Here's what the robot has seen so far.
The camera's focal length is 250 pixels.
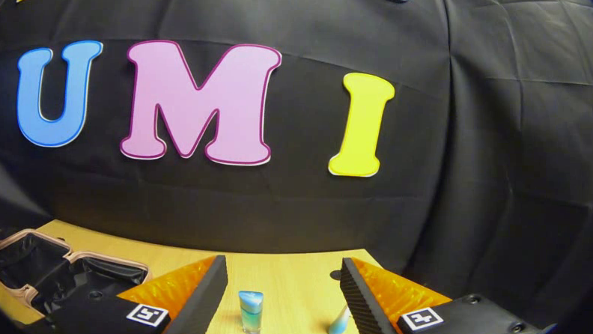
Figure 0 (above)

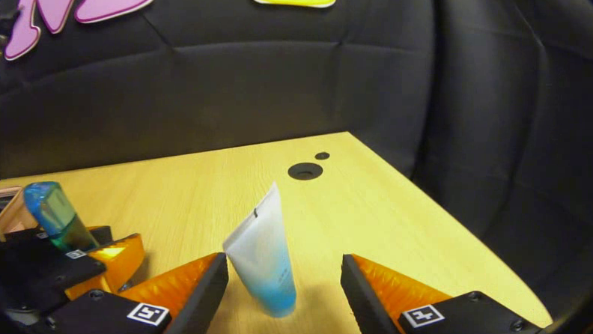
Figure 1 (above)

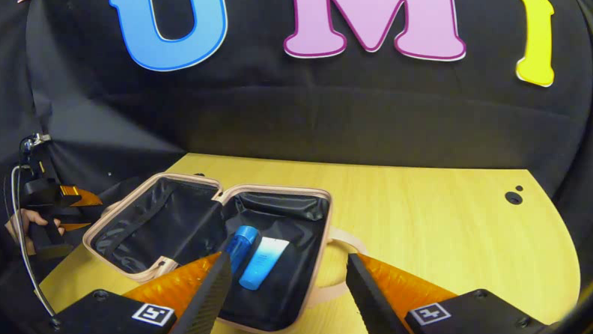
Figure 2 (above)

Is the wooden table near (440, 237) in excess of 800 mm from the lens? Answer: no
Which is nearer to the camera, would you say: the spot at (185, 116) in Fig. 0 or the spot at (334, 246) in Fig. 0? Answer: I'd say the spot at (185, 116) in Fig. 0.
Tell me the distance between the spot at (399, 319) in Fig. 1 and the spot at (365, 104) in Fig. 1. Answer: About 500 mm, straight-line.
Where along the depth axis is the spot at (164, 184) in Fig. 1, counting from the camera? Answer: 355 mm.
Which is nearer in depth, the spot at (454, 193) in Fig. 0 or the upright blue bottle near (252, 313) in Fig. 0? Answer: Closer: the upright blue bottle near (252, 313) in Fig. 0
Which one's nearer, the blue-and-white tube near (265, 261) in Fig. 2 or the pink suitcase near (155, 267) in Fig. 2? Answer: The pink suitcase is closer.
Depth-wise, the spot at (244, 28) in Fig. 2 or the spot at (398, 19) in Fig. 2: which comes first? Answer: the spot at (398, 19) in Fig. 2
